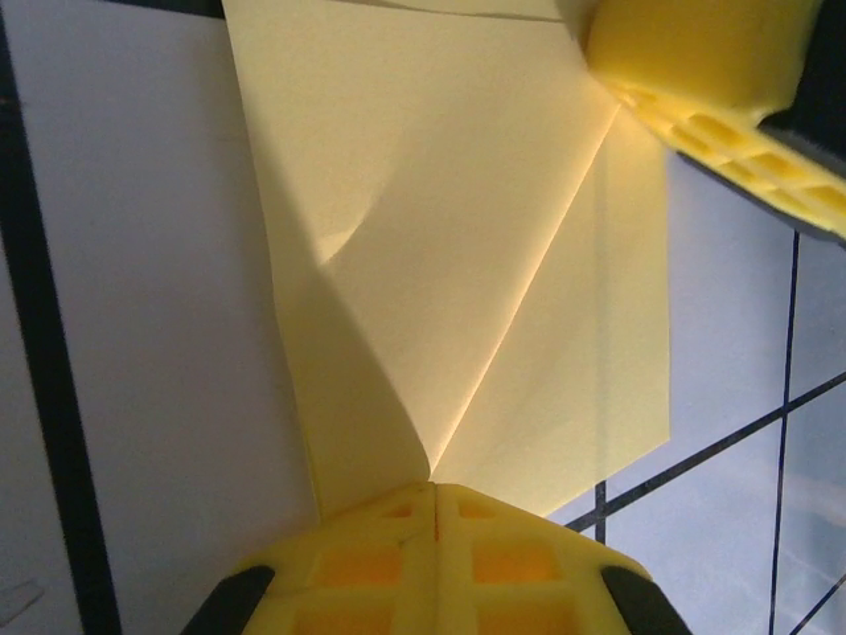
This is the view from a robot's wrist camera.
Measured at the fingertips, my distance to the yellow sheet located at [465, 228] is 5.1 cm.
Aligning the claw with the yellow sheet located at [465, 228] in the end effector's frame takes 0.6 cm to the right and 4.6 cm up.
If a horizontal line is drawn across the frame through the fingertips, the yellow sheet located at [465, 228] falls above it.
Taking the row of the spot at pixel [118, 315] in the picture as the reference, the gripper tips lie below it.
